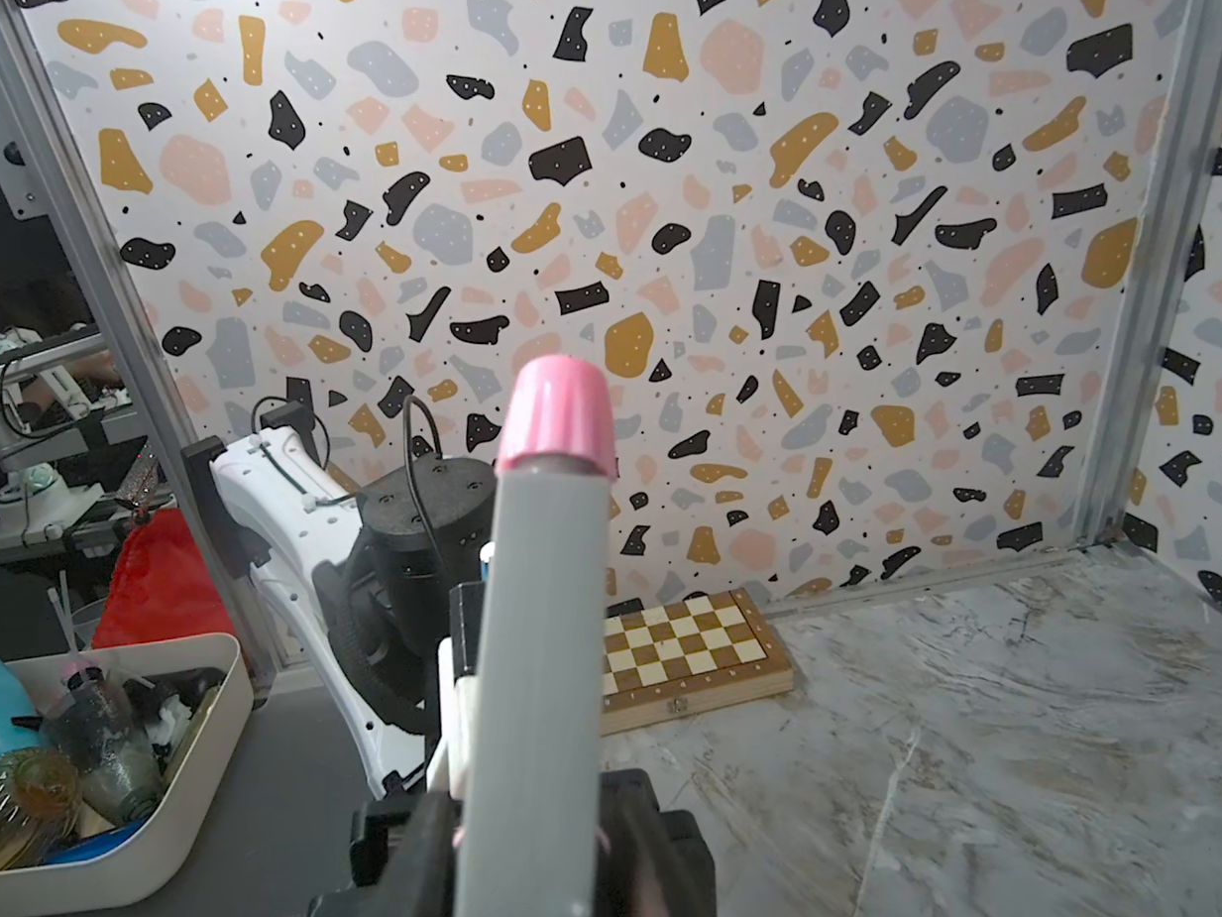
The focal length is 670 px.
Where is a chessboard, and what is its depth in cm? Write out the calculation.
Location: (695, 654)
Endpoints: (674, 604), (699, 711)
Span in the image = sqrt((699 - 674)^2 + (711 - 604)^2) = 110 px
Physical span ≈ 11.6 cm
Distance = focal length * physical span / span in the image = 670 * 11.6 / 110 = 70.7 cm
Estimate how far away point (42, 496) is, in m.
1.198
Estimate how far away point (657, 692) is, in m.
0.658
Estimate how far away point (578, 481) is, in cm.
8.5
